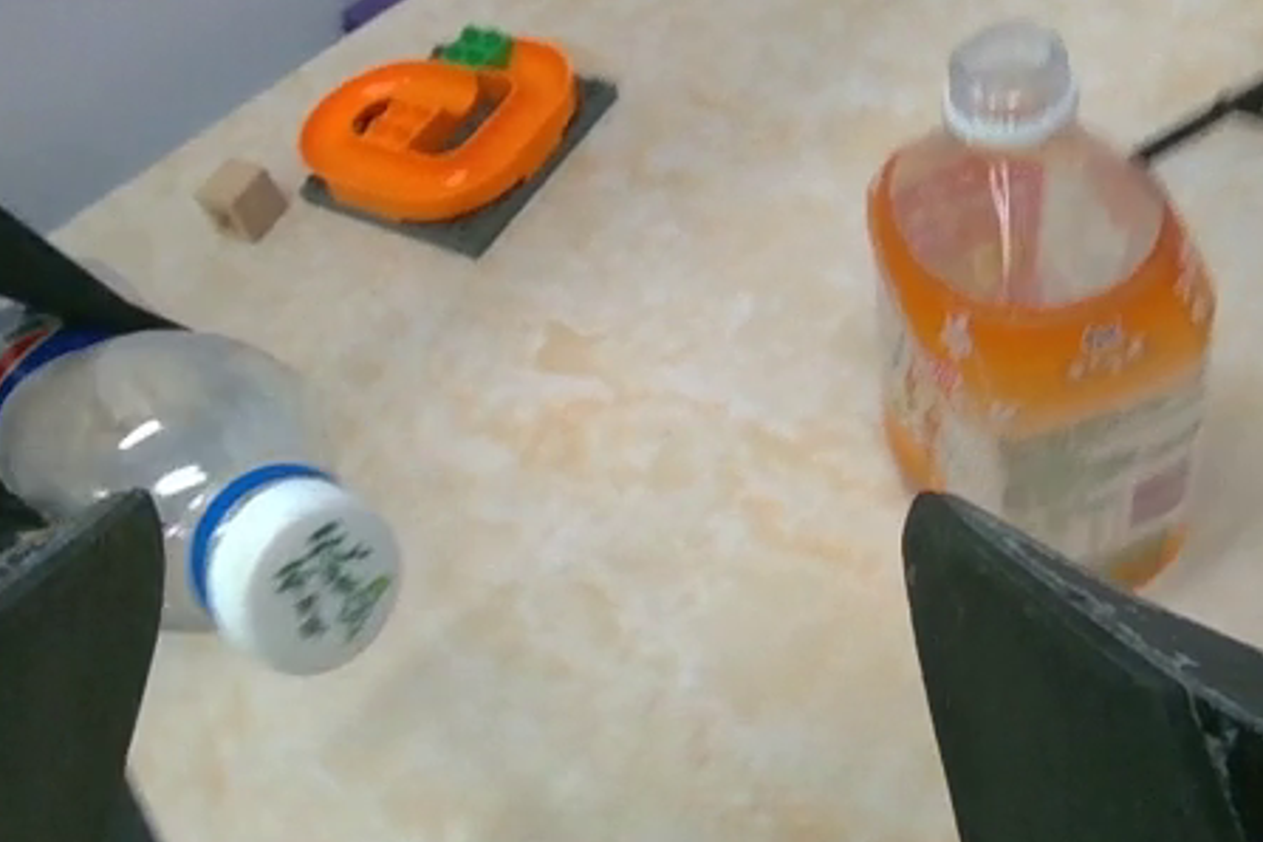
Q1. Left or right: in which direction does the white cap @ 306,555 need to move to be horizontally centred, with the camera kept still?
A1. Right

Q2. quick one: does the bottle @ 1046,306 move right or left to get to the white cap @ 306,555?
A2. Left

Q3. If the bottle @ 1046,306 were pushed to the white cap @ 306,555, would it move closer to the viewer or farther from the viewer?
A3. Closer

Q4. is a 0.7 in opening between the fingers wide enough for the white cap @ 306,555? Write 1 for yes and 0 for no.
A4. 0

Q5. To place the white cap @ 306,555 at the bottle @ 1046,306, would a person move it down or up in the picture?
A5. Up

